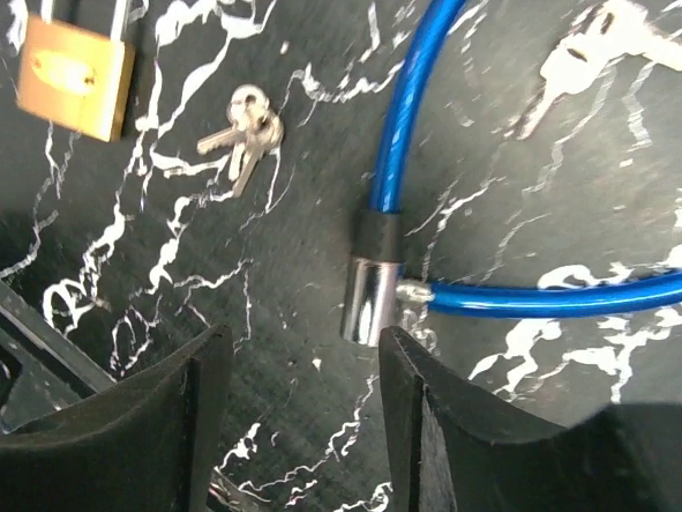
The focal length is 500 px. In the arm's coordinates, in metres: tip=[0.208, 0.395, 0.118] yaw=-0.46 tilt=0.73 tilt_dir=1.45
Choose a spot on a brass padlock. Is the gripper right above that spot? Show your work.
Brass padlock: pixel (77, 61)
Going straight down, the gripper lands at: (357, 287)
Offset right in the picture ≈ -0.135 m
Offset up in the picture ≈ 0.102 m
Picture right, in the arm's axes = (cos(yaw), sin(yaw)) = (cos(-0.46), sin(-0.46)) = (0.896, -0.444)
Picture up, in the arm's axes = (-sin(yaw), cos(yaw)) = (0.444, 0.896)
Move = offset right * picture right + offset up * picture up = -0.135 * (0.896, -0.444) + 0.102 * (0.444, 0.896) = (-0.076, 0.151) m
New position = tip + move = (0.208, 0.395) + (-0.076, 0.151) = (0.132, 0.546) m
Length of the move = sqrt((-0.076)^2 + 0.151^2) = 0.169 m
Lined up (within 0.02 m)? 0.169 >= 0.02, so no
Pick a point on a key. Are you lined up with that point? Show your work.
Key: pixel (631, 36)
Going straight down, the gripper lands at: (357, 287)
Offset right in the picture ≈ 0.103 m
Offset up in the picture ≈ 0.100 m
Picture right, in the arm's axes = (cos(yaw), sin(yaw)) = (cos(-0.46), sin(-0.46)) = (0.896, -0.444)
Picture up, in the arm's axes = (-sin(yaw), cos(yaw)) = (0.444, 0.896)
Move = offset right * picture right + offset up * picture up = 0.103 * (0.896, -0.444) + 0.100 * (0.444, 0.896) = (0.137, 0.044) m
New position = tip + move = (0.208, 0.395) + (0.137, 0.044) = (0.345, 0.439) m
Length of the move = sqrt(0.137^2 + 0.044^2) = 0.144 m
Lined up (within 0.02 m)? 0.144 >= 0.02, so no
